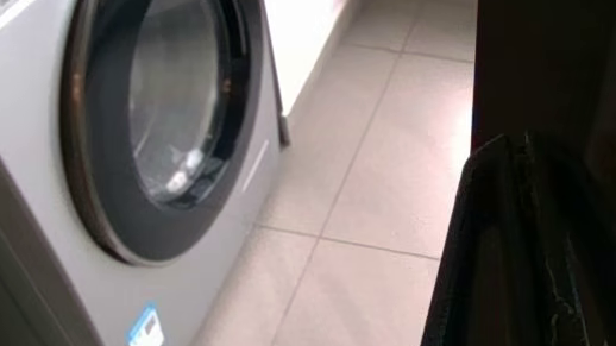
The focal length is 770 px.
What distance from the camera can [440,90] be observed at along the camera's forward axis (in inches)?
68.74

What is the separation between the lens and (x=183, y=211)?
3.711 feet

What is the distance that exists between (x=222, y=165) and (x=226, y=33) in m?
0.201

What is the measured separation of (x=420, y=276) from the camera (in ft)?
4.558

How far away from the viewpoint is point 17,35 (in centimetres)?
81.6

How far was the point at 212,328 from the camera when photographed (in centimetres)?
139.3

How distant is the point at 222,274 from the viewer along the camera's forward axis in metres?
1.394

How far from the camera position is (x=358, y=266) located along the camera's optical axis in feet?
4.698

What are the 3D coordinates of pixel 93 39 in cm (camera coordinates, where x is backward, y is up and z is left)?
(-89.3, 14.3, 22.5)

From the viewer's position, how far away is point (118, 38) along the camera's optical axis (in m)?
0.933

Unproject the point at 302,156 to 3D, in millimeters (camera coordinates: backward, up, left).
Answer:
(-1652, 33, 5)

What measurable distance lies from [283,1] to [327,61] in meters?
0.325

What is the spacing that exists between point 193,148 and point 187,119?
4.4cm

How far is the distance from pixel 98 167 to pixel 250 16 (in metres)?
0.394

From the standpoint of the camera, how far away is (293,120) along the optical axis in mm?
1672

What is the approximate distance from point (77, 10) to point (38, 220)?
0.229 metres

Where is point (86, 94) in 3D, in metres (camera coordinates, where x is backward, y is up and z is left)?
(-0.901, 0.084, 0.235)

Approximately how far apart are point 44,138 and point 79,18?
0.436 feet
